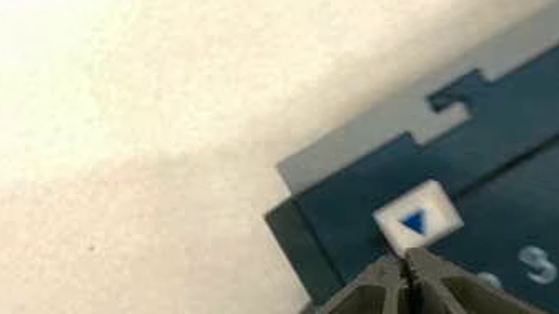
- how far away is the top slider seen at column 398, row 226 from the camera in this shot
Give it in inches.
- About 7.7in
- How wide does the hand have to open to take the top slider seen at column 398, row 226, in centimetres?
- About 2.0cm
